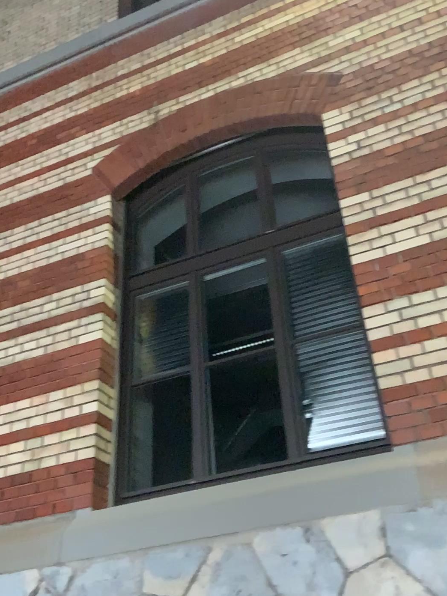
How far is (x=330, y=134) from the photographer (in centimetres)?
451

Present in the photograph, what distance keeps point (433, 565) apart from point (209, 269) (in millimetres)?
2431

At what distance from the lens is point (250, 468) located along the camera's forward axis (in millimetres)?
3877

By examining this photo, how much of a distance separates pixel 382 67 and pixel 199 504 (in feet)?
10.1

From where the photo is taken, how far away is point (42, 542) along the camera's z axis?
372 cm

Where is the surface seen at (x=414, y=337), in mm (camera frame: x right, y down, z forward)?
(980, 200, 3526)

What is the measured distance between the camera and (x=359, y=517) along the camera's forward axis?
10.1ft

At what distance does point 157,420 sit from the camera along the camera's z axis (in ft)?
15.0

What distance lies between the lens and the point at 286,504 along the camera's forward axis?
10.6 ft

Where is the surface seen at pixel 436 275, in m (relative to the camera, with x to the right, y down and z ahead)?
(1.14, -0.12, 3.64)

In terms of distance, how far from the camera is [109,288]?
469 cm

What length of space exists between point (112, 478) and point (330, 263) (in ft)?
6.69

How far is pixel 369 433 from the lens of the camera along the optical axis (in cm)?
365

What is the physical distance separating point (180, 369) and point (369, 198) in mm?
1600

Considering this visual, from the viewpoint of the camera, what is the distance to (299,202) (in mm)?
4651

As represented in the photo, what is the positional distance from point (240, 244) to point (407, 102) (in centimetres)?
142

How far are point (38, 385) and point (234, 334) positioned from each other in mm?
1315

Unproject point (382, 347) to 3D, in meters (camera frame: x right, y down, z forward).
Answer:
(0.83, 0.25, 3.57)
